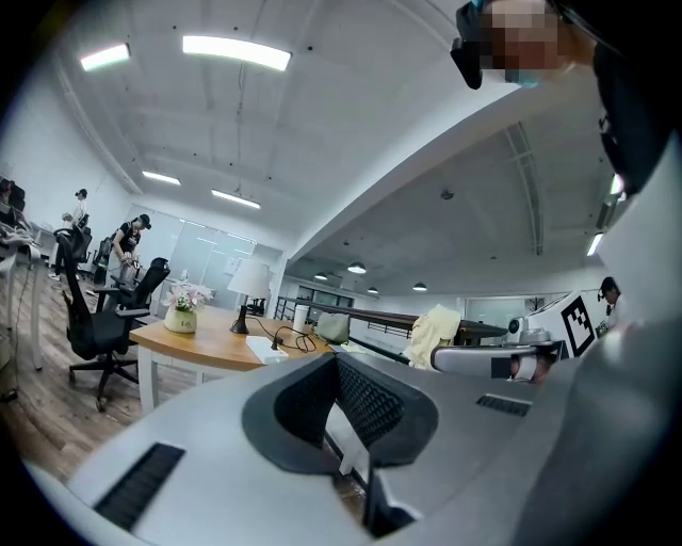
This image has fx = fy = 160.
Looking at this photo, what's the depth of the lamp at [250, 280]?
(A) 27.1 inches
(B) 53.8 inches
A
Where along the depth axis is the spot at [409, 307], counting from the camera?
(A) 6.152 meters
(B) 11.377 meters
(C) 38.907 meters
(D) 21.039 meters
A
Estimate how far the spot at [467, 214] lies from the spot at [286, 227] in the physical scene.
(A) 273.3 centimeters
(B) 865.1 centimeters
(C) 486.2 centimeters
C
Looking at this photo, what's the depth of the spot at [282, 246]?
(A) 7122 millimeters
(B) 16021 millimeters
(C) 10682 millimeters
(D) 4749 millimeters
D
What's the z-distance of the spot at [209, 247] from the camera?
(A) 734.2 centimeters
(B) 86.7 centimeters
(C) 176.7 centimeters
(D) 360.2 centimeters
D
